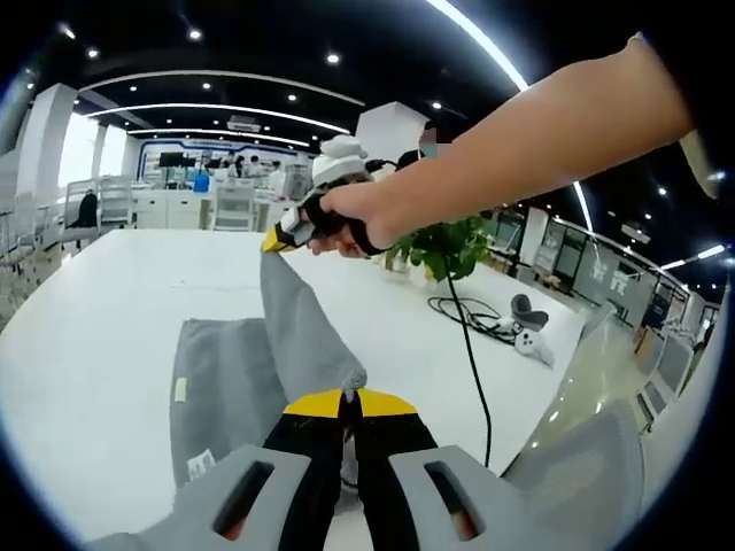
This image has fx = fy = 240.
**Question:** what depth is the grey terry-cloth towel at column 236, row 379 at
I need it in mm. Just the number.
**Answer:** 276

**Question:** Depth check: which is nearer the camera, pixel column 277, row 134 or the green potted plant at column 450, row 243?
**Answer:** green potted plant at column 450, row 243

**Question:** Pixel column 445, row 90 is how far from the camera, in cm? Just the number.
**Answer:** 250.1

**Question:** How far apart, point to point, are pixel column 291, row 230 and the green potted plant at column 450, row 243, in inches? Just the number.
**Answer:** 21.7

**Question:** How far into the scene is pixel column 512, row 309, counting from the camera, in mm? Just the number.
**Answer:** 713

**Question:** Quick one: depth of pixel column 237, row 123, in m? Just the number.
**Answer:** 4.801

